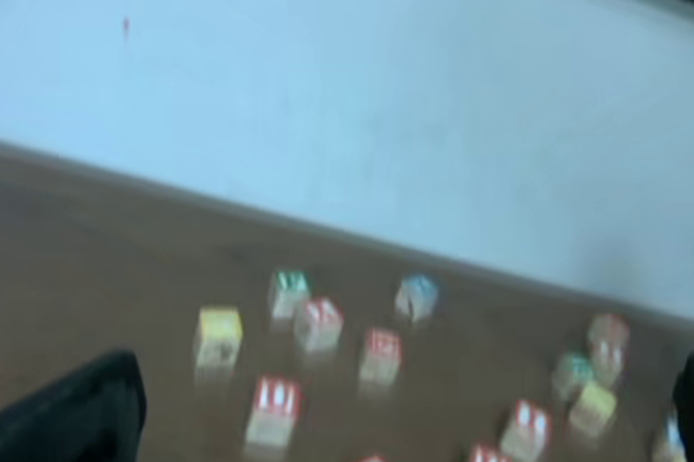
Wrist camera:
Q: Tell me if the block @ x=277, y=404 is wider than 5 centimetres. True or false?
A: false
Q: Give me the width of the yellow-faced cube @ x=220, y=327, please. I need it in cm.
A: 3.3 centimetres
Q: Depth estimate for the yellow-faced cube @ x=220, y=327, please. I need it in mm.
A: 453 millimetres
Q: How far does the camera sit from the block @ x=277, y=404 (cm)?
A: 40.4 centimetres
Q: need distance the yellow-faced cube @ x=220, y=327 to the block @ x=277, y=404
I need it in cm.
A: 8.5 centimetres
